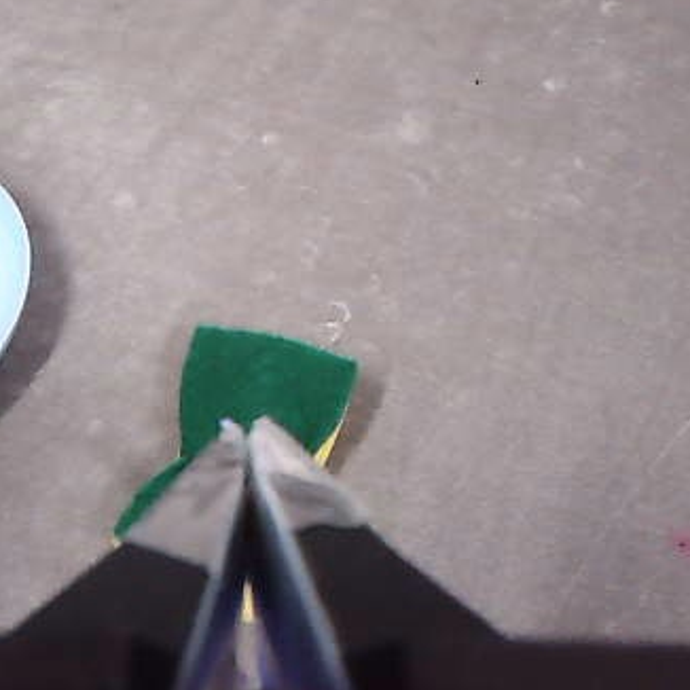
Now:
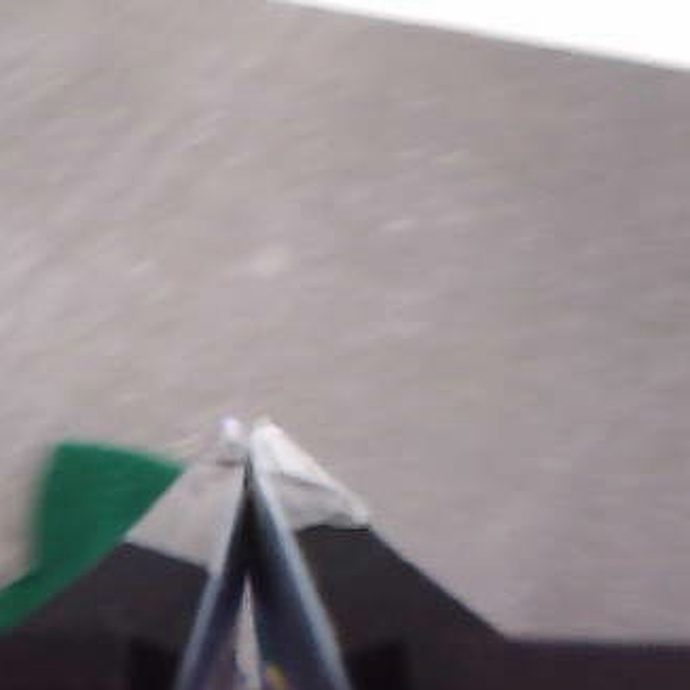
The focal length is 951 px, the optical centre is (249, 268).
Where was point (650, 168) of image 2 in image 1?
out of view
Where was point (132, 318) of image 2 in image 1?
[265, 192]
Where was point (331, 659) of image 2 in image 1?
on the gripper
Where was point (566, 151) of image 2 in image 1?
out of view
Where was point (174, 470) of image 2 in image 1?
[330, 355]
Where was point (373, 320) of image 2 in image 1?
[531, 189]
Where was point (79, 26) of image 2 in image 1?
out of view
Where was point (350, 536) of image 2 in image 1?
on the gripper
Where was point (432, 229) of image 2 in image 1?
[593, 86]
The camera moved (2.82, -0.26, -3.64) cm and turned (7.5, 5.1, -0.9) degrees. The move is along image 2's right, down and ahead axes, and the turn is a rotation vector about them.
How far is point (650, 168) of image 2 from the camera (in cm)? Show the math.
Same point in image 1: out of view, so can't triangulate
Estimated depth ≈ 63.5 cm
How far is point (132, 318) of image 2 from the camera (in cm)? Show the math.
Same point in image 1: (265, 192)
Lens distortion: small
Corrected for the turn = (265, 192) rotated by (-7.5, -5.1, 0.9) degrees = (180, 316)
Shift in x = 180 - 132 = 48 px
Pixels from centre = 180 - 249 = -69 px
Depth = (focal length * move right - pixels from centre * move ahead) / shift = (951 * 2.82 - (-69) * (-3.64)) / 48 = (2681.82 - 251.16) / 48 = 2430.66 / 48 = 50.6 cm
